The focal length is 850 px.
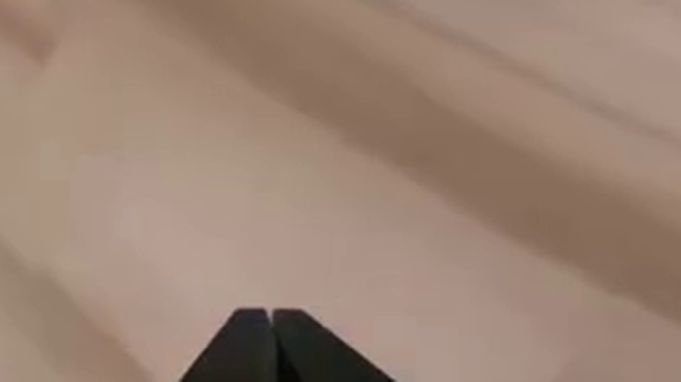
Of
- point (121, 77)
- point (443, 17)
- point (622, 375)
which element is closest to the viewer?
point (622, 375)

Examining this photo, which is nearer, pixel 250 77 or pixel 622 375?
pixel 622 375

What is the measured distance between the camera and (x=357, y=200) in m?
0.300

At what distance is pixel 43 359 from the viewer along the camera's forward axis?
317 mm

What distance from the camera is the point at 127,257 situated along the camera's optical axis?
0.320m

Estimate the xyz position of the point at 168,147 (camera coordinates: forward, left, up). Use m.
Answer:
(0.329, 0.068, 0.017)

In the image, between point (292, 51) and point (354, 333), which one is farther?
point (292, 51)

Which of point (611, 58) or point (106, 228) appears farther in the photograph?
point (106, 228)

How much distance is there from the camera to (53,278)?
32.7cm

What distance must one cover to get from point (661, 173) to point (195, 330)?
0.527ft

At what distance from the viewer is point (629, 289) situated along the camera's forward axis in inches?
10.51

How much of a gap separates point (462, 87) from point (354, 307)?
0.275ft

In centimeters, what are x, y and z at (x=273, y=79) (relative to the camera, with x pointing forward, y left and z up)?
(32.5, 2.7, 4.3)

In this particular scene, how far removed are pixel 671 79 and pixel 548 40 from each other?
1.56 inches

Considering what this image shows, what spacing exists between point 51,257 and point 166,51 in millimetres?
97

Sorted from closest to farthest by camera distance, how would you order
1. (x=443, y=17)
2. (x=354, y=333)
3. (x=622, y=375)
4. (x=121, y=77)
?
(x=622, y=375)
(x=354, y=333)
(x=443, y=17)
(x=121, y=77)

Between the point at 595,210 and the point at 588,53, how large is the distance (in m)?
0.054

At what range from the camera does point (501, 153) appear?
0.955 ft

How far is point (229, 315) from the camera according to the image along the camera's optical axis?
0.301m

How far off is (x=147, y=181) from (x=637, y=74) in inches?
6.94

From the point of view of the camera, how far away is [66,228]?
332mm

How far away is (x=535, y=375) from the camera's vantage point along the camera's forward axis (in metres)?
0.267

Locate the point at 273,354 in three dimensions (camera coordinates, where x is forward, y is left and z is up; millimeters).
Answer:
(90, 7, -17)
